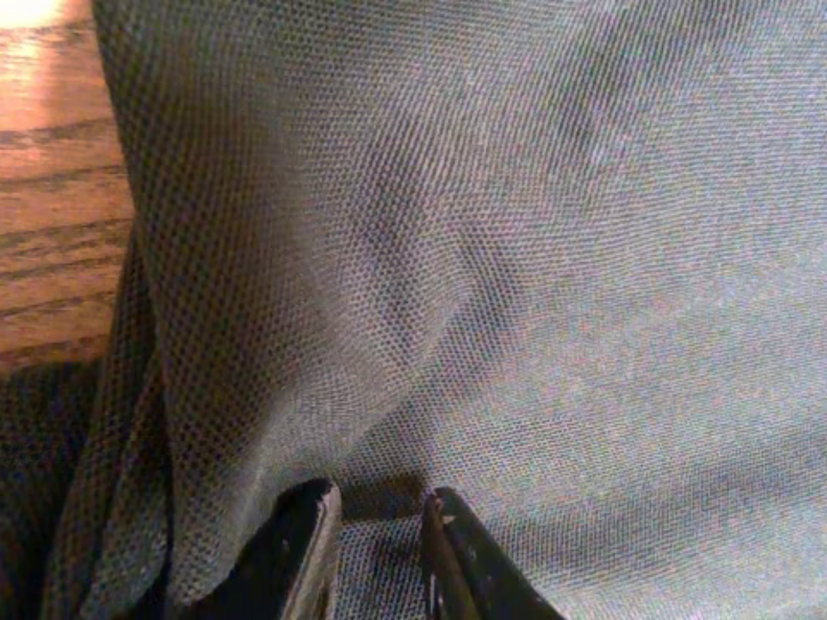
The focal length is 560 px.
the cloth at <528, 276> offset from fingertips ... 2.6 cm right, 3.6 cm up, 1.8 cm forward
